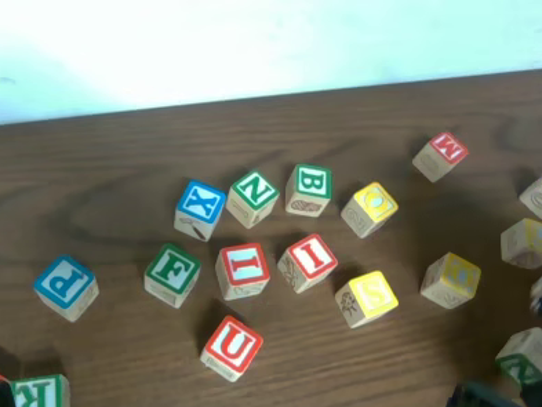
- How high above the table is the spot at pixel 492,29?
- About 6.1 cm
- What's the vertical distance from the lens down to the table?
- About 32.1 cm
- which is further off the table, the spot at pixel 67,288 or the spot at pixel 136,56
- The spot at pixel 136,56
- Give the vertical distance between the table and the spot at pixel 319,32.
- About 6.9 cm
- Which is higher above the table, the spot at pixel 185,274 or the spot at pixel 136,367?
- The spot at pixel 185,274
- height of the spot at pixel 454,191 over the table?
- About 0.0 cm
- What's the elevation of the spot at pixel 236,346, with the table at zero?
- About 3.1 cm
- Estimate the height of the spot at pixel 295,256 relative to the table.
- About 3.0 cm
